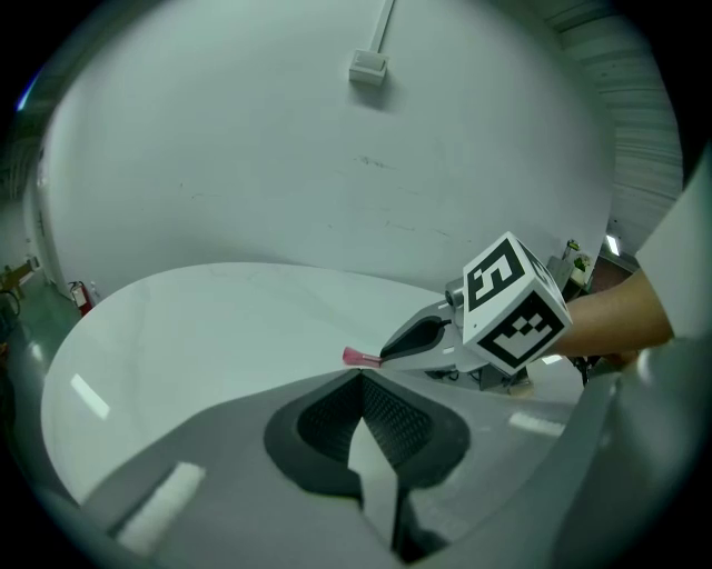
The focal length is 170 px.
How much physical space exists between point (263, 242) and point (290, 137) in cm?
28.9

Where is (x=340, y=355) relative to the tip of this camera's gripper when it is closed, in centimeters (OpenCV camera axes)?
(-3.0, 4.5, 11.8)

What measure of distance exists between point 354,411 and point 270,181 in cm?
49.2

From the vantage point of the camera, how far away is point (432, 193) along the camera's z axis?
0.41 meters

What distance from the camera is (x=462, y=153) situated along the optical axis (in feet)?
1.17

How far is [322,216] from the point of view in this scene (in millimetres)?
417

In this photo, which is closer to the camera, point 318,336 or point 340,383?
point 340,383

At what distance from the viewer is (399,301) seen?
39.9cm

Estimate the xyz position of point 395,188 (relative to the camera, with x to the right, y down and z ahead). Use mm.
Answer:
(102, -257, 399)

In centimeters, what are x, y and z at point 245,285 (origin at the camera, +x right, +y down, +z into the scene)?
(-24.5, -0.1, 33.0)

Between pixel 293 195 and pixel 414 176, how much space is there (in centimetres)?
32.2

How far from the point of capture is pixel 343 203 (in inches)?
16.06

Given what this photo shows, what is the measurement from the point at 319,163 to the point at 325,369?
0.44 metres

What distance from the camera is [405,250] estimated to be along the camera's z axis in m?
0.48

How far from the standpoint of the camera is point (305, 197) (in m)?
0.39

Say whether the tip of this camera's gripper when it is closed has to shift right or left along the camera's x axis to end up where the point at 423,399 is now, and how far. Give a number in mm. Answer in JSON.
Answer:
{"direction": "right", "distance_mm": 22}

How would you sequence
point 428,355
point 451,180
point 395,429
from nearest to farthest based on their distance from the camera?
point 395,429
point 428,355
point 451,180

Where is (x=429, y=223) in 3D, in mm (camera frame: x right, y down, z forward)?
(213, -180, 448)

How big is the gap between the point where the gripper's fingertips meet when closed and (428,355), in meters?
0.07

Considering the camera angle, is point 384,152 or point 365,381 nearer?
point 365,381

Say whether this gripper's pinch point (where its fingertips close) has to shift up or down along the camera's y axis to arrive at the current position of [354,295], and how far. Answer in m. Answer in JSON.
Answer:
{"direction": "up", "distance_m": 0.032}

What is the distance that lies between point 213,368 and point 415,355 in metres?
0.24

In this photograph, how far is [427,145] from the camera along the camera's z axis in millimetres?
348

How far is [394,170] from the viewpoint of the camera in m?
0.38

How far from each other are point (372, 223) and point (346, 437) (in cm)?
44.4

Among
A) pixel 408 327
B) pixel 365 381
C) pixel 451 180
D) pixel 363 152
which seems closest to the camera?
pixel 365 381

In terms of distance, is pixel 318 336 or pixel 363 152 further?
pixel 363 152
